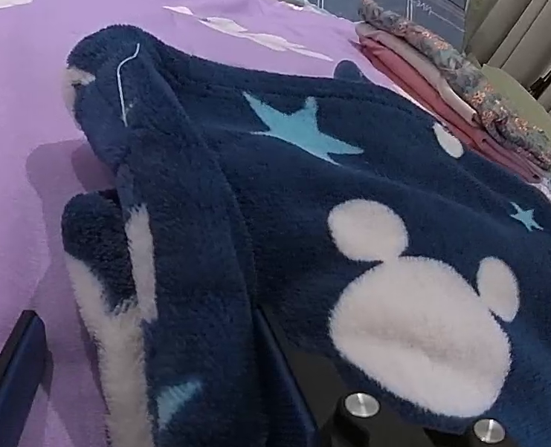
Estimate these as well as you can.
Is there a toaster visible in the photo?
No, there is not.
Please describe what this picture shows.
A dark blue textile with white rounded shapes and light blue stars lies folded on a purple surface, with a stack of other folded fabrics behind it and parts of a gripper at the lower edge.
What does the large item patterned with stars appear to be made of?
Soft, plush fleece fabric.
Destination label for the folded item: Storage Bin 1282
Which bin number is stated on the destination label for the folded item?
Storage Bin 1282.
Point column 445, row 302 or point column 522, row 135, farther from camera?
point column 522, row 135
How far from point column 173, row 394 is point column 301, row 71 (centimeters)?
31.0
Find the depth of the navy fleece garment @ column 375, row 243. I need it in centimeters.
14.4
